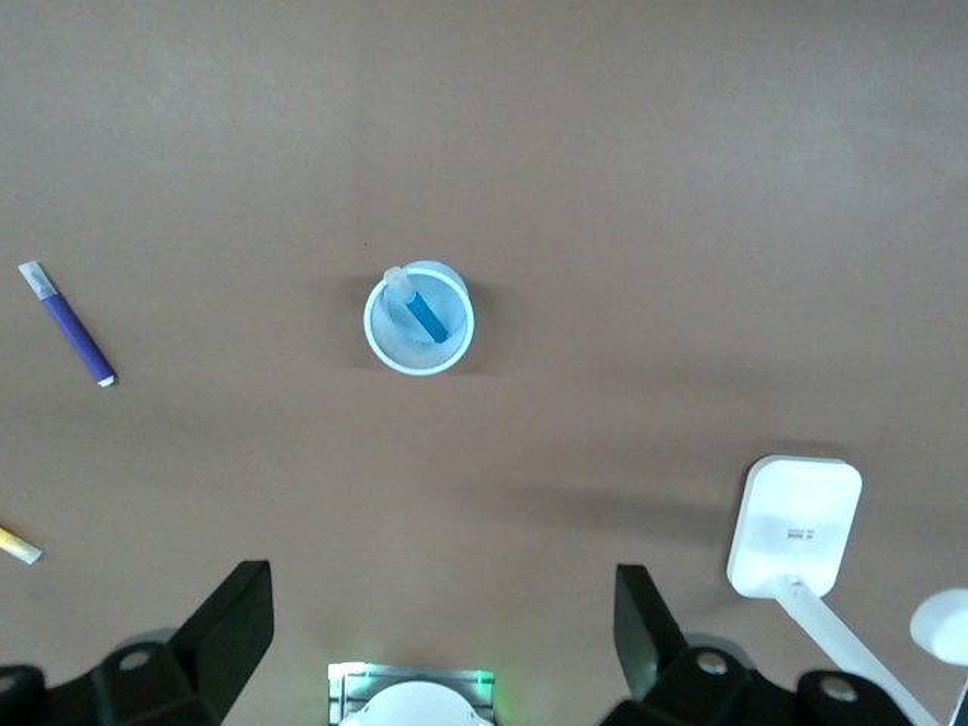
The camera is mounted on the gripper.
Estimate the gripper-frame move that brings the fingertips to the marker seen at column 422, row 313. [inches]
The gripper should go 1.8 inches to the left, 2.5 inches up and 15.1 inches forward.
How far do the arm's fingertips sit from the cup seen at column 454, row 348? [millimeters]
Close to 350 millimeters.
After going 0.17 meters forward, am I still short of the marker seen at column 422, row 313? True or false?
True
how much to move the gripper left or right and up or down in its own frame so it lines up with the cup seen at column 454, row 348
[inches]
In the gripper's own frame, pointing the fingers straight at the cup seen at column 454, row 348 calls for a shift of 0.6 inches to the left and 1.3 inches up.
